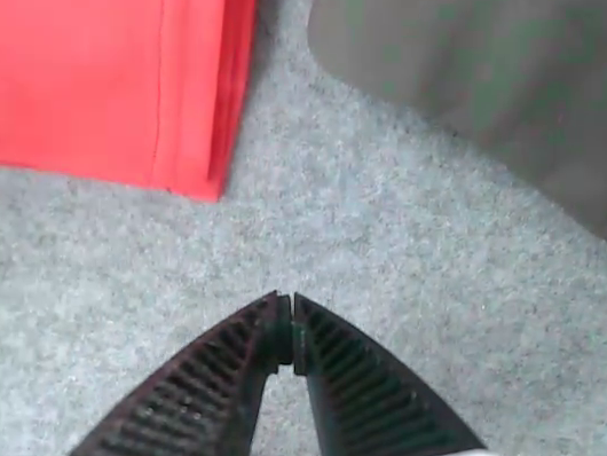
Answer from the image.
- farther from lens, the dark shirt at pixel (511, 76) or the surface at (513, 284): surface at (513, 284)
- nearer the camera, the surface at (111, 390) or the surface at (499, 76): surface at (499, 76)
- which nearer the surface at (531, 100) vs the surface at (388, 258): surface at (531, 100)
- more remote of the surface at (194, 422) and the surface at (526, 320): surface at (526, 320)
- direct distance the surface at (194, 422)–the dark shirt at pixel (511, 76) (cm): 10.7
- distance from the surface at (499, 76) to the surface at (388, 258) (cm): 8.3
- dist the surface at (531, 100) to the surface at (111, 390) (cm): 19.0
